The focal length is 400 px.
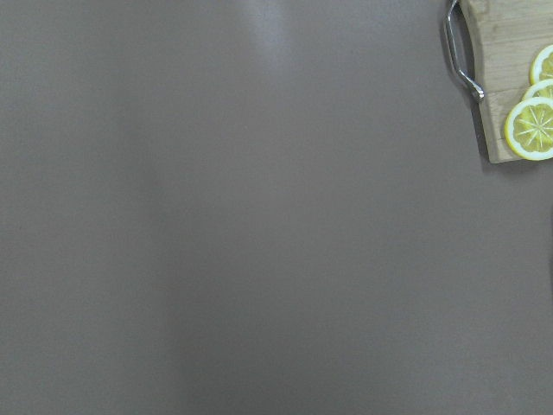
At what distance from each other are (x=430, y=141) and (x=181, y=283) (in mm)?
271

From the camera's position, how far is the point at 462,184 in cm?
38.4

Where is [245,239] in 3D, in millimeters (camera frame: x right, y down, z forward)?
(-29, 28, 376)

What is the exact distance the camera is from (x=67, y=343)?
366mm

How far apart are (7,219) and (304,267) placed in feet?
0.913

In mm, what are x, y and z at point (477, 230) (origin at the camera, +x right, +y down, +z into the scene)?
(191, 20, 382)

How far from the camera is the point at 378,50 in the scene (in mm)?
387

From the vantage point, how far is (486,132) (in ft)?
1.230

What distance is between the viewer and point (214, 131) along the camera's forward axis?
0.380m

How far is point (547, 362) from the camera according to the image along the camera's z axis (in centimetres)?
37.8

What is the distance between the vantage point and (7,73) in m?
0.376

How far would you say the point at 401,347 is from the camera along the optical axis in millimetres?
375

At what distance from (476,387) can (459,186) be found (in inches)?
7.46

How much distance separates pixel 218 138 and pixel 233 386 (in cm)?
23.0

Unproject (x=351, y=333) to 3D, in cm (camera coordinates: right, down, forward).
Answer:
(6.9, 11.5, 37.4)

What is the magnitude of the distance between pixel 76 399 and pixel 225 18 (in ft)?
1.249

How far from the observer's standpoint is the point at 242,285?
1.225 feet

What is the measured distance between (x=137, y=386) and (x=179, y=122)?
0.246 m
